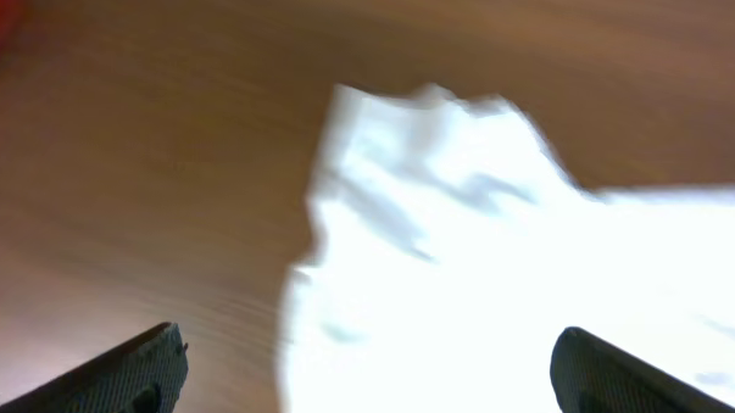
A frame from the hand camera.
Input: What is the depth value of the surface at <50, 150>? I need it in cm. Return JSON.
Output: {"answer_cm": 35.8}
Input: What is the depth value of the surface at <571, 106>? I need it in cm. Return JSON.
Output: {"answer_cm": 27.6}
Input: What is the depth value of the surface at <443, 323>? I need it in cm. Return JSON.
Output: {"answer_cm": 26.0}
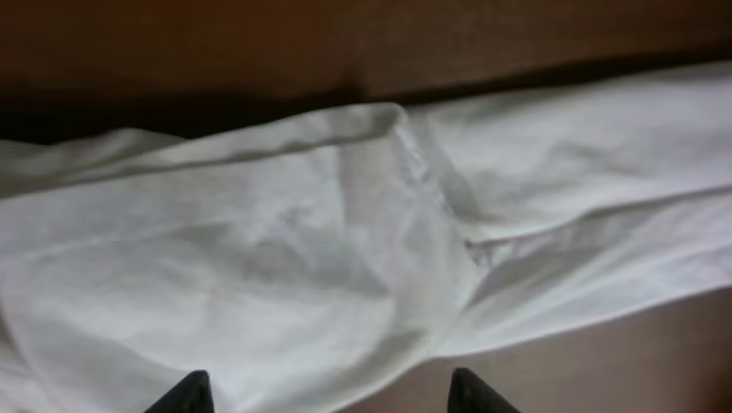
Input: What is the depth value of the surface at <593, 261>? I need it in cm. Return JSON.
Output: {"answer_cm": 29.0}
Input: What is the depth value of the surface at <314, 59>? I need it in cm. Return JSON.
Output: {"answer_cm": 19.7}
Input: What is the depth value of the surface at <184, 211>? I need it in cm. Return JSON.
Output: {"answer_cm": 18.0}
